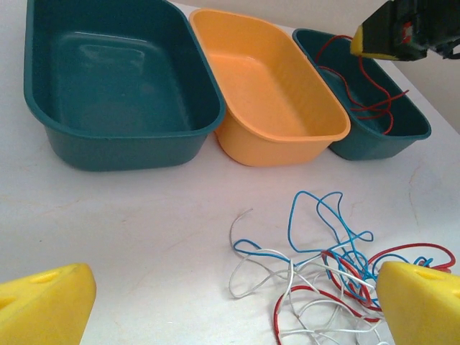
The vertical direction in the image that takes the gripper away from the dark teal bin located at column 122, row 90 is down.
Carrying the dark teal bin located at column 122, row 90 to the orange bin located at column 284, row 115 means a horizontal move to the right in the frame.
